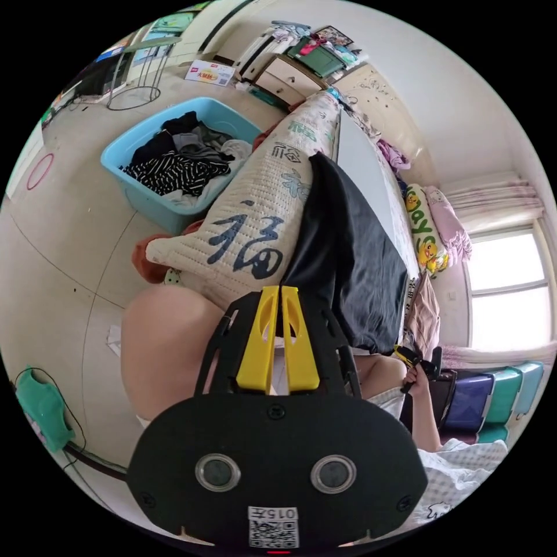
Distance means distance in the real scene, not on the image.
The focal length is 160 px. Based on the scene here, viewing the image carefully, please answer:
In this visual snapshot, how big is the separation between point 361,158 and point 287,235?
764 millimetres

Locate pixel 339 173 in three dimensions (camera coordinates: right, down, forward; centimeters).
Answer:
(12.7, -24.2, 28.9)

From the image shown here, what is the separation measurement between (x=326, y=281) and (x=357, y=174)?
1.718 ft

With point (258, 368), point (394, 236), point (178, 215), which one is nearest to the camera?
point (258, 368)

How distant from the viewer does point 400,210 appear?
3.302 ft

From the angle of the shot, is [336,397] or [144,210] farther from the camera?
[144,210]

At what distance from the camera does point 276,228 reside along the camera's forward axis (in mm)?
227

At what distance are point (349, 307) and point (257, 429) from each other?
257mm

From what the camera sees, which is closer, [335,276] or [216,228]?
[216,228]

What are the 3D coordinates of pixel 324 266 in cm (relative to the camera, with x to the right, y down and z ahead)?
(6.8, -2.9, 24.4)

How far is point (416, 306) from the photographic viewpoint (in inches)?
27.28

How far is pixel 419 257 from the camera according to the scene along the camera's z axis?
4.026 ft

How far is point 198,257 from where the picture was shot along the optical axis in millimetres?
191

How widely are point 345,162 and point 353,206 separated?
0.260 m

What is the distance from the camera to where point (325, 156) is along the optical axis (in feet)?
0.960

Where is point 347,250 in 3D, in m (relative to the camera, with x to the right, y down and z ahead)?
(0.108, -0.056, 0.246)

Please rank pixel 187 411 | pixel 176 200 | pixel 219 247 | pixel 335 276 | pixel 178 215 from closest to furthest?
pixel 187 411, pixel 219 247, pixel 335 276, pixel 178 215, pixel 176 200

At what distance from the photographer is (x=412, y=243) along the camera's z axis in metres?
1.167

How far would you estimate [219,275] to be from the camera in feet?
0.646

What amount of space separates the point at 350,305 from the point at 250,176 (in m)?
0.286

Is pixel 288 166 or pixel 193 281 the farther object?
pixel 288 166

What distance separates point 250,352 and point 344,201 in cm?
29.7

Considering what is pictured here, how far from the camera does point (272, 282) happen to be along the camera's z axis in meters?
0.219
